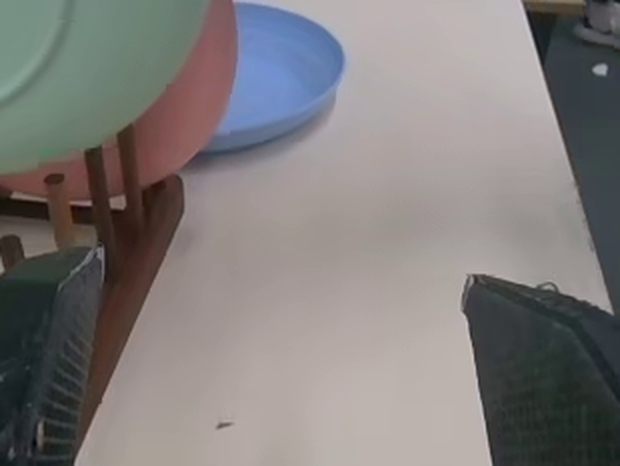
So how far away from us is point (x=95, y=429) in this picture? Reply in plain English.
I'd say 28.4 cm.
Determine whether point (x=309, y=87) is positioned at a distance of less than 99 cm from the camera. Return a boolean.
true
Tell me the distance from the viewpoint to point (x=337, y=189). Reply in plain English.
The camera is 41.4 cm from point (x=337, y=189).
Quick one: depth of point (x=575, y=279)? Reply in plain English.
Maybe 36.5 cm.
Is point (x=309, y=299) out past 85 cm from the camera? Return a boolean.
false
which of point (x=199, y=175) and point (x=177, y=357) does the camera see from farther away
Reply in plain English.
My answer is point (x=199, y=175).
